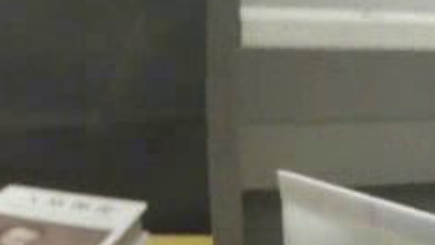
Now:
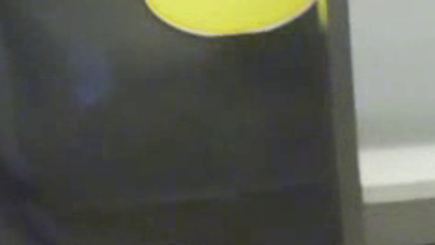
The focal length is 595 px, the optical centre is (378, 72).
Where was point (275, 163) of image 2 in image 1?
[146, 88]
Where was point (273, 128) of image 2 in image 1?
[148, 44]
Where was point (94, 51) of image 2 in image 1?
out of view
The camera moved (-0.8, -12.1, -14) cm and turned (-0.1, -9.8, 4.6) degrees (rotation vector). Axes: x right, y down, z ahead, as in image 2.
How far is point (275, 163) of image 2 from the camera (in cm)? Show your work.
Match in image 1: (146, 88)
Lens distortion: too large to triangulate
Depth ≈ 91.9 cm
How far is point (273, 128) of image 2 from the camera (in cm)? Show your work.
Match in image 1: (148, 44)
Lens distortion: too large to triangulate
Depth ≈ 91.2 cm
